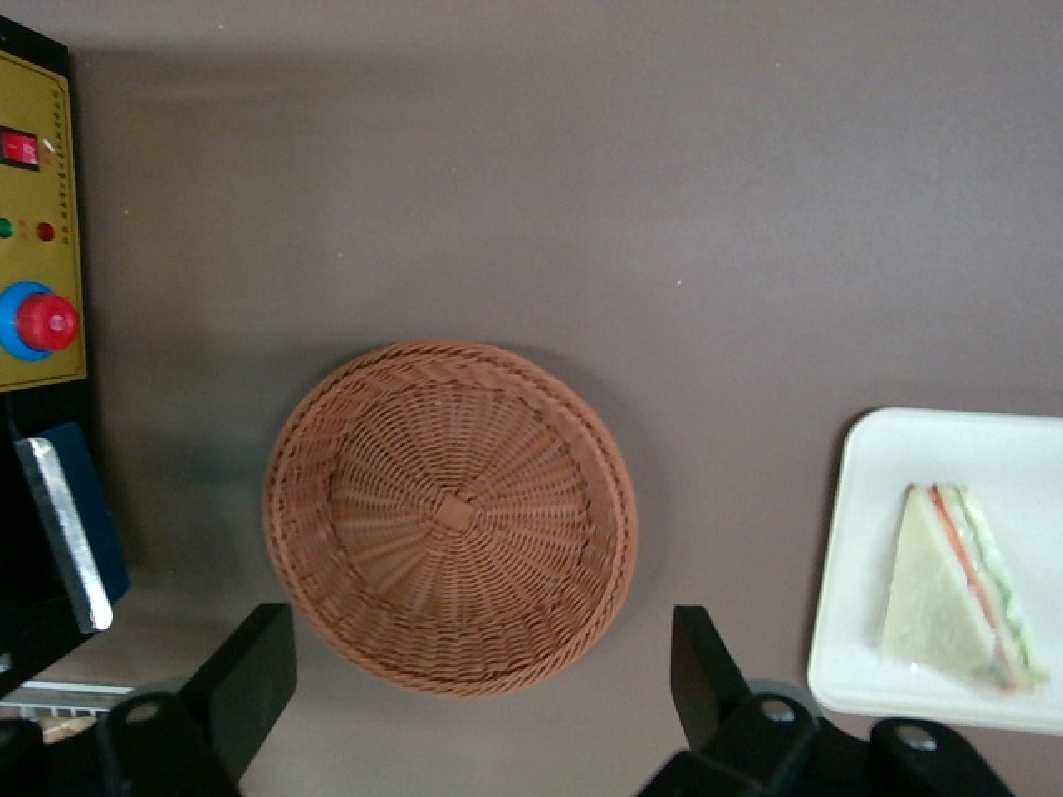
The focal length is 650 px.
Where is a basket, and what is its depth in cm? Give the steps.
Position in the image: (452, 523)
Endpoints: (266, 518), (635, 518)
Apparent size = 635 − 266 = 369 px
Actual size ≈ 28.8 cm
Distance from the camera = focal length × actual size / apparent size = 650 × 28.8 / 369 = 50.7 cm
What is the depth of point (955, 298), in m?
0.476
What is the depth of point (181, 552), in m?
0.583
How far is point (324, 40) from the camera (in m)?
0.479
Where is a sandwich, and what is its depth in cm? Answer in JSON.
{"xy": [954, 615], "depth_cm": 52.3}
